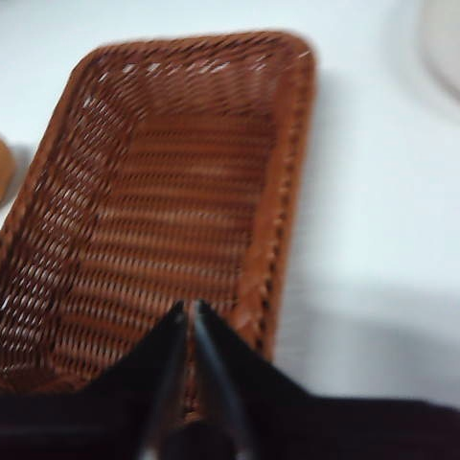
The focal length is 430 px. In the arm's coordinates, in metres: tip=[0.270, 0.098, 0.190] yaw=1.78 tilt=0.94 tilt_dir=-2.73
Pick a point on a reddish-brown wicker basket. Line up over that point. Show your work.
Reddish-brown wicker basket: at (155, 200)
Spot straight below the gripper: (262, 417)
Gap right in the picture ≈ -0.069 m
Gap up in the picture ≈ 0.154 m
Picture right, in the arm's axes = (cos(yaw), sin(yaw)) = (cos(1.78), sin(1.78)) = (-0.208, 0.978)
Picture up, in the arm's axes = (-sin(yaw), cos(yaw)) = (-0.978, -0.208)
Move = gap right × picture right + gap up × picture up = -0.069 × (-0.208, 0.978) + 0.154 × (-0.978, -0.208) = (-0.136, -0.100) m
Goal = tip + move = (0.270, 0.098) + (-0.136, -0.100) = (0.134, -0.002) m
Length of the move = √((-0.136)² + (-0.100)²) = 0.169 m
Lined up already (within 0.02 m)? 0.169 ≥ 0.02, so no
